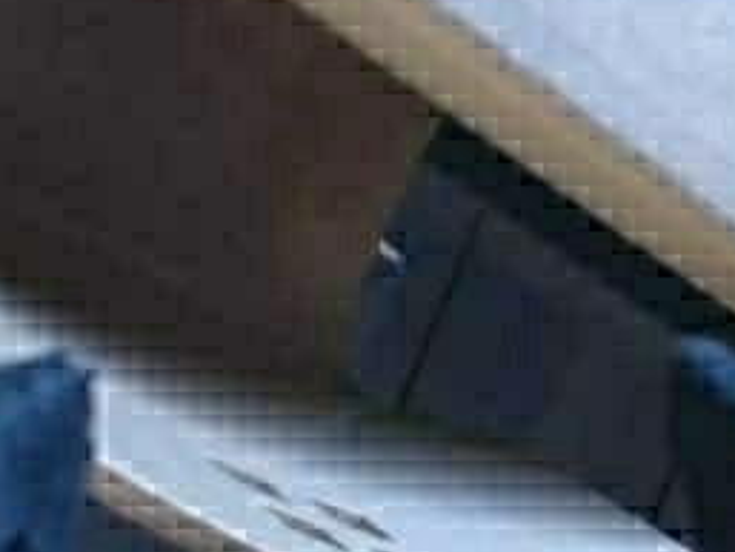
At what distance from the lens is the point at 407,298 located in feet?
4.65

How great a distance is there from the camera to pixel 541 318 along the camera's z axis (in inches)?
58.62

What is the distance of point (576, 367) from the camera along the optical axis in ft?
4.98

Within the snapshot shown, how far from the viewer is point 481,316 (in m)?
1.45
